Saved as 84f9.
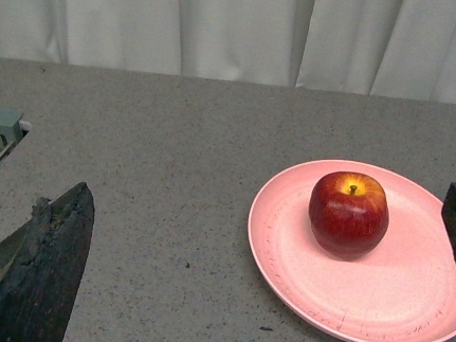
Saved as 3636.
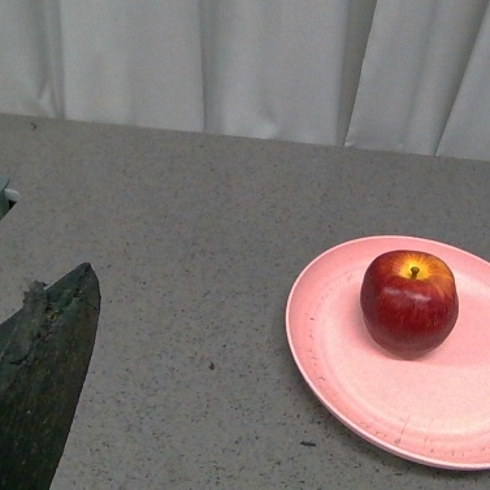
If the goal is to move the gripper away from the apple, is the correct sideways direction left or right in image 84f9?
Left
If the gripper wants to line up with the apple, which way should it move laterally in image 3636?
Right
